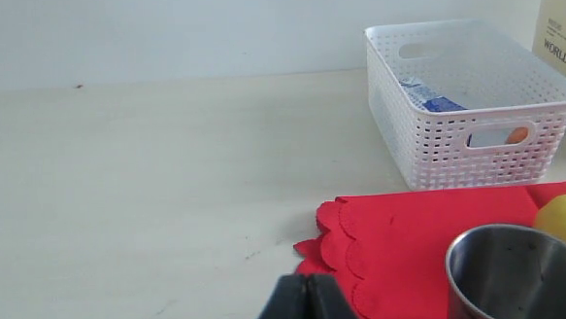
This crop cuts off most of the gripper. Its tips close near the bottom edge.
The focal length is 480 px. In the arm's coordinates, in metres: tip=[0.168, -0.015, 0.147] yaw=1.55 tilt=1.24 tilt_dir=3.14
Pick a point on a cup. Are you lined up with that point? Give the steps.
Cup: pixel (525, 291)
Where the gripper would land if it went straight down: below the image
Error right in the image ≈ 0.126 m
Error up in the image ≈ 0.111 m
Image right, in the arm's axes = (cos(yaw), sin(yaw)) = (cos(1.55), sin(1.55)) = (0.021, 1.000)
Image up, in the arm's axes = (-sin(yaw), cos(yaw)) = (-1.000, 0.021)
Move = error right × image right + error up × image up = 0.126 × (0.021, 1.000) + 0.111 × (-1.000, 0.021) = (-0.108, 0.128) m
Goal = tip + move = (0.168, -0.015) + (-0.108, 0.128) = (0.060, 0.113) m
Length of the move = √((-0.108)² + 0.128²) = 0.167 m
Lined up (within 0.02 m)? 0.167 ≥ 0.02, so no
